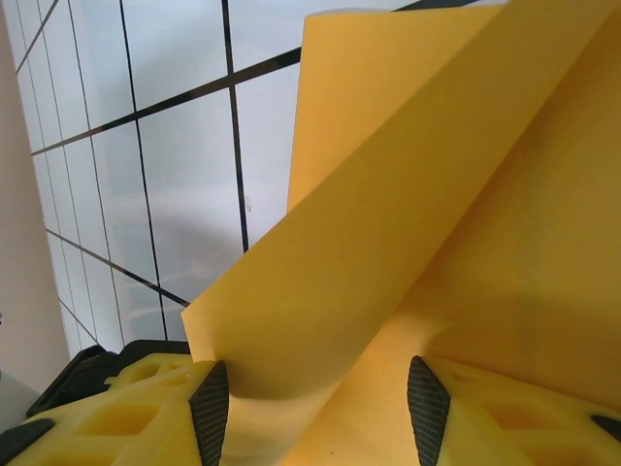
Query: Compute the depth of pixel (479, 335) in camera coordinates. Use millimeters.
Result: approx. 83 millimeters
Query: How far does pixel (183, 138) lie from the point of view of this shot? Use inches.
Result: approx. 6.7 inches
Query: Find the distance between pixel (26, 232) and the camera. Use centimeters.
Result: approx. 53.4 centimeters
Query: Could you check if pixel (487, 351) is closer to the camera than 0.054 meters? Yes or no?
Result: no
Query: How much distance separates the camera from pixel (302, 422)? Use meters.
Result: approx. 0.107 meters
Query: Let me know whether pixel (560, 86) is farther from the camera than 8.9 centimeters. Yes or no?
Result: no
